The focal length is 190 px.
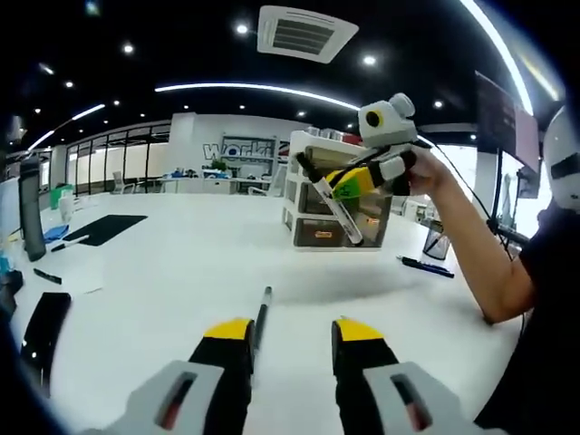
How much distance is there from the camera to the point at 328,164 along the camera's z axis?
1.141 ft

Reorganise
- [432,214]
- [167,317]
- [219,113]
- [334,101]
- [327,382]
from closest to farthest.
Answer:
1. [327,382]
2. [167,317]
3. [334,101]
4. [432,214]
5. [219,113]

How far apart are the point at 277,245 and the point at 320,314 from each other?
0.221 m

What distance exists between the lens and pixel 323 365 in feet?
0.456

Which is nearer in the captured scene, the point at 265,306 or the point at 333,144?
the point at 265,306

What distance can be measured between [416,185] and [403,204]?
3.894 m

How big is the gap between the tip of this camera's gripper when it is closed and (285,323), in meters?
0.083

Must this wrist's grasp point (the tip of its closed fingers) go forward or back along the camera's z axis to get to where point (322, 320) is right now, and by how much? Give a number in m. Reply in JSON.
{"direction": "forward", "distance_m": 0.076}

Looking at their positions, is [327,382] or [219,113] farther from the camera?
[219,113]

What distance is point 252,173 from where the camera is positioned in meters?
3.768

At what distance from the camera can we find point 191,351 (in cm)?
13.0

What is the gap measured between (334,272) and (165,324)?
0.268 metres

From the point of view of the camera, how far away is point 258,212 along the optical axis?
0.692 meters

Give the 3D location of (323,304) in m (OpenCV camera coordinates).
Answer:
(0.038, 0.095, 0.229)

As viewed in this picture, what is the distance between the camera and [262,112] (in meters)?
4.412

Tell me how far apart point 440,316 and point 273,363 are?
0.241 meters

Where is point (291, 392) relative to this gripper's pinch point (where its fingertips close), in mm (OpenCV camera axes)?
(0, 76, -15)

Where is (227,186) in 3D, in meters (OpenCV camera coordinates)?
(-0.960, -0.643, 2.612)

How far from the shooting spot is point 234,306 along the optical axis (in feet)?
0.670

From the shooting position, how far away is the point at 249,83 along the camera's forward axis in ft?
8.892

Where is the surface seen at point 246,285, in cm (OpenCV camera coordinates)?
(-6.6, 7.5, 25.1)

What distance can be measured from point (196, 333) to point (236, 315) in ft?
0.166

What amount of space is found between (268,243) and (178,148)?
534.0cm

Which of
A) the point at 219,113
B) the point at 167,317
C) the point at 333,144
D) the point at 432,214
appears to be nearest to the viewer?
the point at 167,317

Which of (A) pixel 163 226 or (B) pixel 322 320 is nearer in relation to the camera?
(B) pixel 322 320

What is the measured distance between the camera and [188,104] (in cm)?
359.8

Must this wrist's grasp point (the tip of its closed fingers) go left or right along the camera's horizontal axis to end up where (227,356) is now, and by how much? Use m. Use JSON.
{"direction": "left", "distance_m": 0.025}
